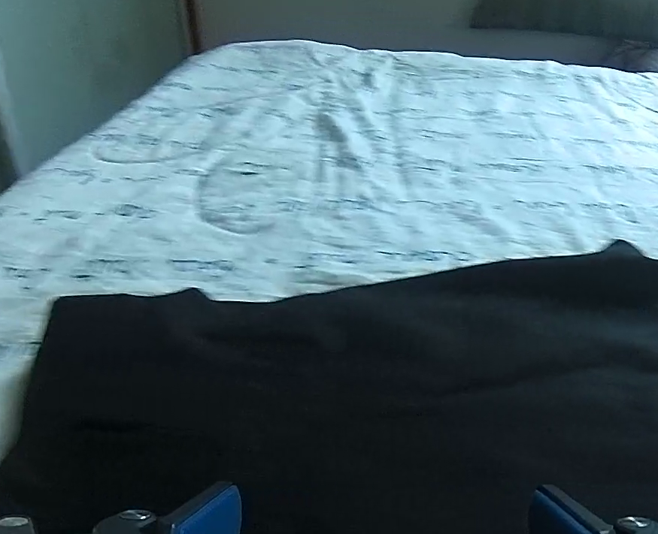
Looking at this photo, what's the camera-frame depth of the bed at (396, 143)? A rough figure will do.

459 mm

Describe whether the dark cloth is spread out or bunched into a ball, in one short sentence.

The dark cloth is spread out mostly flat, with a few soft wrinkles.

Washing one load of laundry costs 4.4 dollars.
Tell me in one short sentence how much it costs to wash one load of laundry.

Washing one load of laundry costs 4.4 dollars.

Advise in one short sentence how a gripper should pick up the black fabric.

Pinch the black fabric gently at an edge or corner and lift it slowly so it doesn't drag the sheet along.

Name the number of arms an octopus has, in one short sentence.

An octopus has eight arms.

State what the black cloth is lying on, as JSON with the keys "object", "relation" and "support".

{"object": "black cloth", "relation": "on", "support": "bed with a white patterned sheet"}

